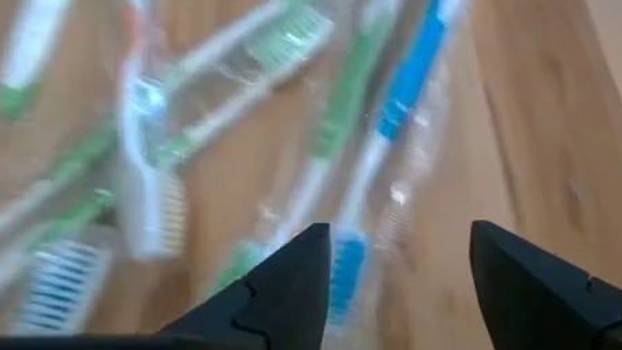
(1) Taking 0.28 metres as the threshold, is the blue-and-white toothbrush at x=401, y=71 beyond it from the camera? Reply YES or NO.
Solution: NO
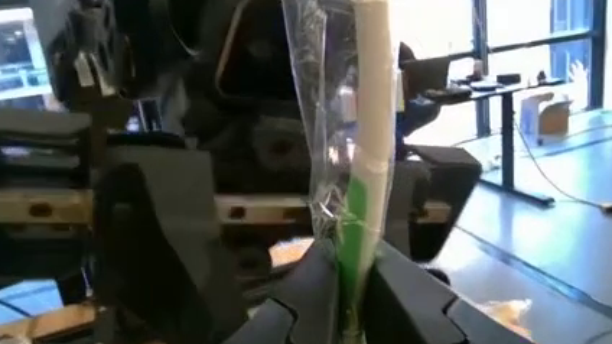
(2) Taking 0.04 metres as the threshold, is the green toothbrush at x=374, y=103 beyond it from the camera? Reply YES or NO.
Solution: YES
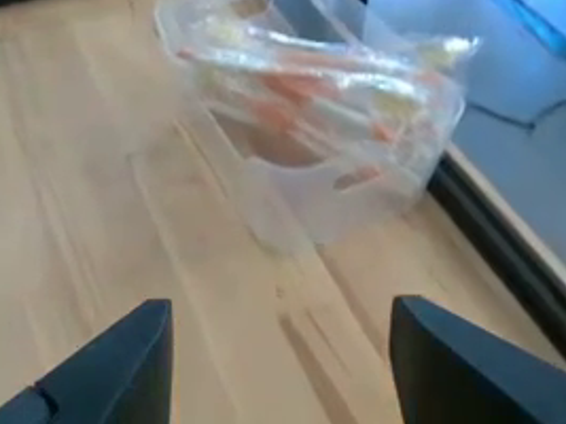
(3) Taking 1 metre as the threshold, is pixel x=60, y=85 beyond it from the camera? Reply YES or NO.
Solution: NO
